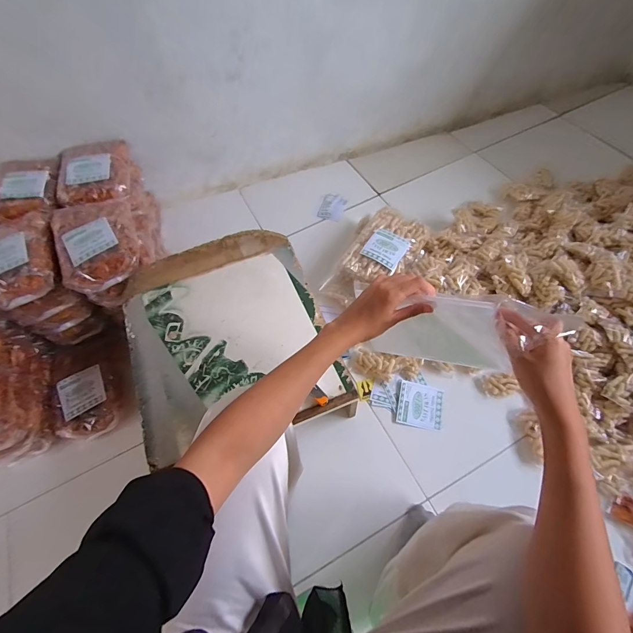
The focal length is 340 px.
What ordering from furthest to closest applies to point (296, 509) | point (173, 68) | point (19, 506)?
point (173, 68) > point (19, 506) > point (296, 509)

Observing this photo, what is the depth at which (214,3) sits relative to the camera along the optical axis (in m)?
0.78

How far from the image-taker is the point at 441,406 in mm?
763

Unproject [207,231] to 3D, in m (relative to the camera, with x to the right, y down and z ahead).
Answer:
(-0.384, -0.301, 1.202)

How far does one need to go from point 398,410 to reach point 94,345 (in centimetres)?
79.0

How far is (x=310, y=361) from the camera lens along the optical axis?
0.39m

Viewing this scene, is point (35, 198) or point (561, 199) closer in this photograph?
point (35, 198)

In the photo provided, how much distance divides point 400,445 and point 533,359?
0.48m

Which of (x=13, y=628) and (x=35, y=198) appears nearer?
(x=13, y=628)

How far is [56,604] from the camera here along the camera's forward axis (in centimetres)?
18.7

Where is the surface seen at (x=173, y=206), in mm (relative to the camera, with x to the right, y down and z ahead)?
(-480, -370, 1143)

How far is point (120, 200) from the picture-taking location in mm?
834

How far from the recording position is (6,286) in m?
0.68

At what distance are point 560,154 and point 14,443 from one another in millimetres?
1772

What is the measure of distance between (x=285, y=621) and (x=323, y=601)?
52 mm

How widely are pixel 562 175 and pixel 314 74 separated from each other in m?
0.93

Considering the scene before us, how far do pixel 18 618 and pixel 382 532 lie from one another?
2.007ft

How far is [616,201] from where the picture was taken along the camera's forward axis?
91.4 centimetres

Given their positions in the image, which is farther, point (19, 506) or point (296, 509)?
point (19, 506)

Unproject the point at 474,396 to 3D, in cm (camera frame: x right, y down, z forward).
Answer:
(36.3, 18.5, 76.9)

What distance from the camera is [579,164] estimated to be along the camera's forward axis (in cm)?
117.8

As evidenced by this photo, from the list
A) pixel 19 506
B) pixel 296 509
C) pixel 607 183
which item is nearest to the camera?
pixel 296 509

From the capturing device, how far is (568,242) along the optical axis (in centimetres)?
83.4
